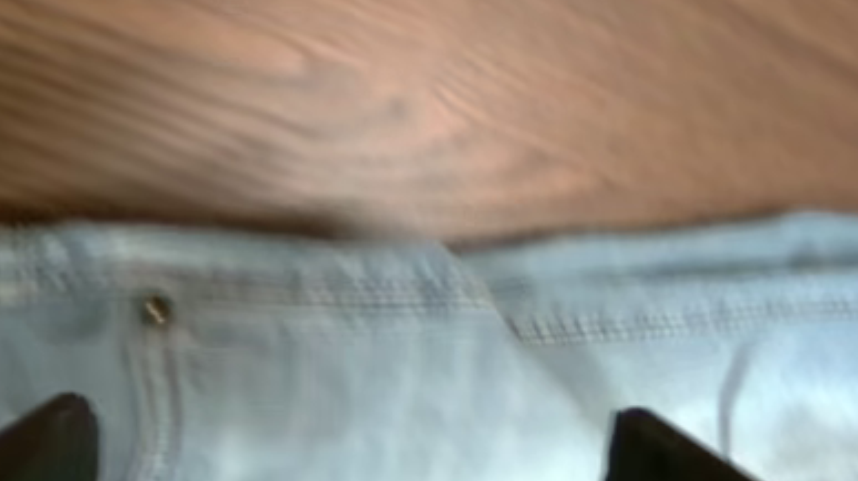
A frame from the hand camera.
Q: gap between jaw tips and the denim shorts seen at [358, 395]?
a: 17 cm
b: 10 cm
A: a
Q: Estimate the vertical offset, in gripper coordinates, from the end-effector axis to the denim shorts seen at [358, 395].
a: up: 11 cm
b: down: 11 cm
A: b
